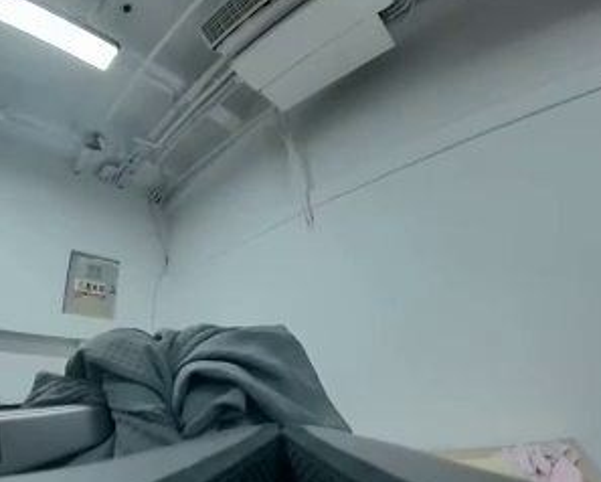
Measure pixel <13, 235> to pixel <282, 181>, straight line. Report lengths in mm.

That's roughly 2294 millimeters.

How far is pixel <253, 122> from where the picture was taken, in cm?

It's about 243.8 centimeters away.

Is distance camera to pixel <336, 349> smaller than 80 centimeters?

No

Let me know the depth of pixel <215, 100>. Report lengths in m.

Somewhere near 2.282 meters.

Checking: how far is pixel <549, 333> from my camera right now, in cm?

It's about 105.7 centimeters away.

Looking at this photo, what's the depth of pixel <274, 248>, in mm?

It's roughly 2117 millimeters from the lens.

